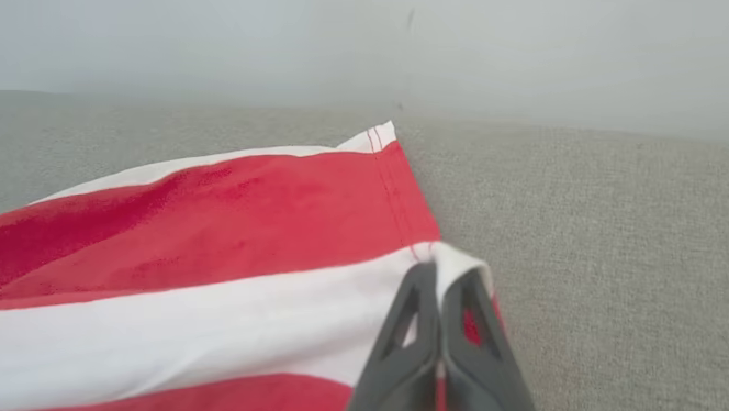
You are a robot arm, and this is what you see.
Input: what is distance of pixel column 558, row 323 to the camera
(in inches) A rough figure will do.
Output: around 7in
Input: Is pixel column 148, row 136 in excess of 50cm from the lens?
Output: no
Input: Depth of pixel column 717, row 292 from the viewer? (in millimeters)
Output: around 181mm
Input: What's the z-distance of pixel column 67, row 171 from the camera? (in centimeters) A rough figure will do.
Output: around 27cm
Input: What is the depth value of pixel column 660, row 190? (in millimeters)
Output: around 219mm
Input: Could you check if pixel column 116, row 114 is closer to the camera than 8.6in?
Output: no
